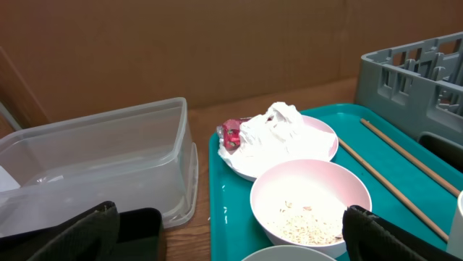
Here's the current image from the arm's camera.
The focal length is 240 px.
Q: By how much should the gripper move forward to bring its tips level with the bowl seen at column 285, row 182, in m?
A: About 0.162 metres
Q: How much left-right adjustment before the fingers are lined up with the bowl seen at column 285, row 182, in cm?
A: 6.6 centimetres to the right
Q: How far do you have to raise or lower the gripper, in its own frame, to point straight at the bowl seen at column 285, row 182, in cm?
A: 11.1 centimetres down
